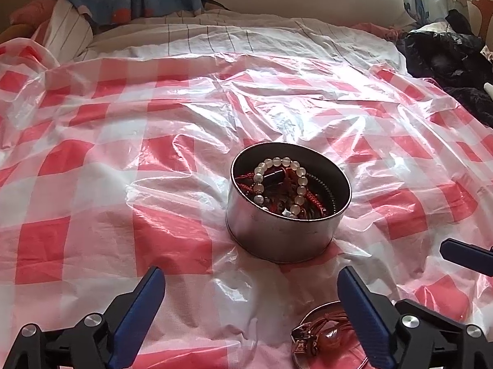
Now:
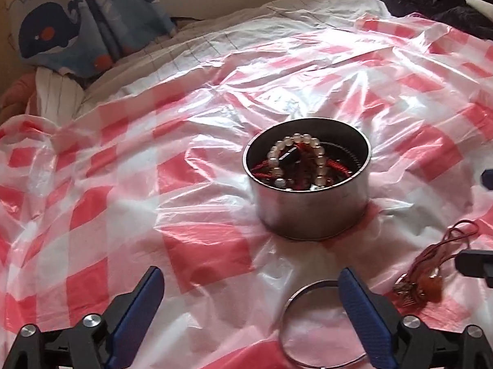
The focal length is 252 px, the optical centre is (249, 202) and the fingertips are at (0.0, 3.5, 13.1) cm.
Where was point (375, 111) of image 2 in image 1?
[362, 159]
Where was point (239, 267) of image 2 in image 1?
[198, 267]
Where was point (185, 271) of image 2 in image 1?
[147, 256]
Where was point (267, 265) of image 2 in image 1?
[224, 272]
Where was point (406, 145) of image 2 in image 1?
[381, 200]
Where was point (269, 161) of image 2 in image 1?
[254, 175]
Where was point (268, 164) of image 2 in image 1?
[252, 178]
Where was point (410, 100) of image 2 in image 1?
[398, 159]
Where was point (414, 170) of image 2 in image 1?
[381, 225]
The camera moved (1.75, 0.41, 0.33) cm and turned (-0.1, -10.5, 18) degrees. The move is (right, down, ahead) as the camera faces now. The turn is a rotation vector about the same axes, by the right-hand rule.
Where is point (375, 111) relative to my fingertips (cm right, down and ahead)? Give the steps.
Match in image 1: (362, 159)
Lens distortion: too large to triangulate
Estimated depth ~ 24.2 cm
Right of the camera ~ 14.1 cm
Down from the camera ~ -10.2 cm
From the fingertips = (right, down, depth) - fingertips = (14.1, -10.2, 24.2) - (0.0, 3.5, 13.1) = (14.1, -13.7, 11.1) cm
Between the fingers? no
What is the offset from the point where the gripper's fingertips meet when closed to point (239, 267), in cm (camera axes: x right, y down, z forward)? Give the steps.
Match in image 1: (198, 267)
Lens distortion: small
With the camera's turn undone = (198, 267) rotated by (0.1, 10.5, -18) degrees = (266, 271)
Parallax in x = 266 - 239 = 27 px
Pixels from centre = 266 - 249 = 17 px
Depth = (focal length * move right - pixels from centre * move ahead) / parallax = (252 * 1.75 - 17 * 0.33) / 27 = (441 - 5.61) / 27 = 435.39 / 27 = 16.1 cm
Right of the camera = (x - centre x) * depth / focal length = (239 - 249) * 16.1 / 252 = -0.6 cm
Down from the camera = (y - centre y) * depth / focal length = (267 - 202) * 16.1 / 252 = 4.2 cm
From the fingertips = (right, down, depth) - fingertips = (-0.6, 4.2, 16.1) - (0.0, 3.5, 13.1) = (-0.6, 0.7, 3.0) cm
Between the fingers? no
